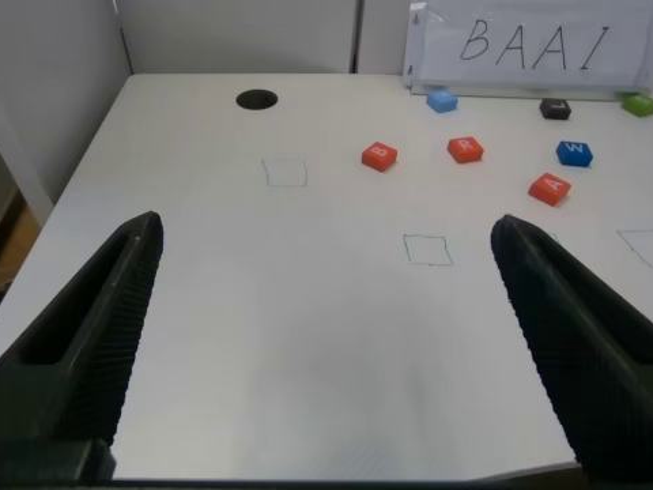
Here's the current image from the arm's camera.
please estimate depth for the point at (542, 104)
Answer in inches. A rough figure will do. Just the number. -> 24
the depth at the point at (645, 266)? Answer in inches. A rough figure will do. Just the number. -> 17
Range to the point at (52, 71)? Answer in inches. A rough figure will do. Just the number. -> 19
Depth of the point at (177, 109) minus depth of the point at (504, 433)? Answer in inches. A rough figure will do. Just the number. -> 11
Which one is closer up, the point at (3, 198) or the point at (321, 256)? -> point at (321, 256)
